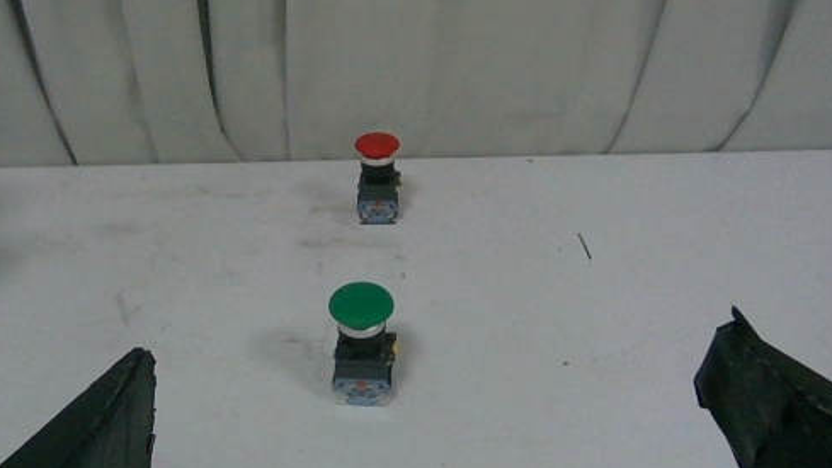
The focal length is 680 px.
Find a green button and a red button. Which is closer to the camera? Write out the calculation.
Green button: at (361, 305), depth ~ 39.6 cm
Red button: at (376, 147), depth ~ 57.3 cm
Comparison: 39.6 < 57.3
Closer: green button
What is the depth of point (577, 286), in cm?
52.2
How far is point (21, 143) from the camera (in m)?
0.69
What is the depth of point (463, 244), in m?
0.57
